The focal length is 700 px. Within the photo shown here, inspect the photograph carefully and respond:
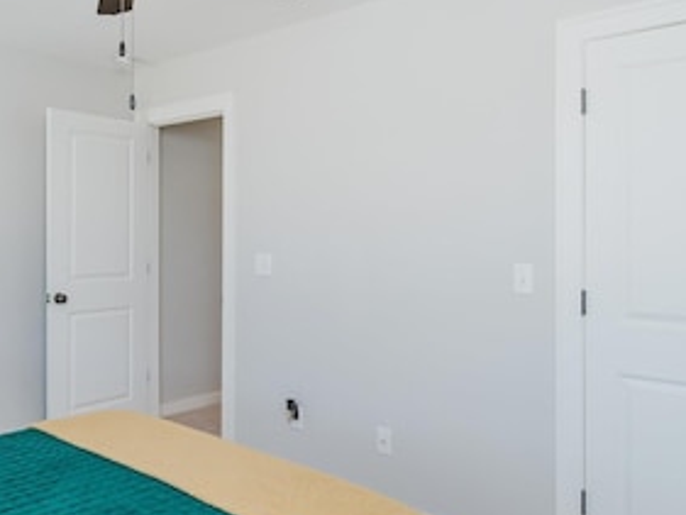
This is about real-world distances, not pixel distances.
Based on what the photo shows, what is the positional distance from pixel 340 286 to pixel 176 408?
2.28 metres

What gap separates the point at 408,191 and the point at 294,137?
2.55 feet

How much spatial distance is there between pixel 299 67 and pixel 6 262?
6.52 feet

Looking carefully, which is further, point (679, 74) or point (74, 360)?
point (74, 360)

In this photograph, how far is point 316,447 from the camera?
141 inches

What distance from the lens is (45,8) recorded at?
10.6ft

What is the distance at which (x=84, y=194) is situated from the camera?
13.1ft

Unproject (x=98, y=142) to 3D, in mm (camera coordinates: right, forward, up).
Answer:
(-1468, 4074, 682)

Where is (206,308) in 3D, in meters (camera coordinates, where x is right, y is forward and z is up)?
(-1.10, 5.43, -0.41)

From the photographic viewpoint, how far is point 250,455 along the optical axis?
2.13m

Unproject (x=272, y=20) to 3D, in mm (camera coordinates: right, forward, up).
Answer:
(-375, 3559, 1191)

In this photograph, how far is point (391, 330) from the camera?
3.28 meters

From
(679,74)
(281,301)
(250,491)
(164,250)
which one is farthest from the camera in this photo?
(164,250)

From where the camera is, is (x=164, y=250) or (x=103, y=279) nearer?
(x=103, y=279)

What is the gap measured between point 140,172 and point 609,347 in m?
2.91

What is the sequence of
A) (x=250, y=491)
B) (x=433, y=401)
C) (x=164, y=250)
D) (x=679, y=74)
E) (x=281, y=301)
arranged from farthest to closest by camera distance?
(x=164, y=250) > (x=281, y=301) > (x=433, y=401) > (x=679, y=74) > (x=250, y=491)

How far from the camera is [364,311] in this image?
3.38m

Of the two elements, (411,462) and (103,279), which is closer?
(411,462)

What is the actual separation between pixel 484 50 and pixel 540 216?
2.39ft

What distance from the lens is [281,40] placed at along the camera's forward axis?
3.69 meters

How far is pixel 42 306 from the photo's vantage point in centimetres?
402

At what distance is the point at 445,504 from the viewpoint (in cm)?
311

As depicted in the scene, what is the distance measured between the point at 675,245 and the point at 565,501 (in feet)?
3.41
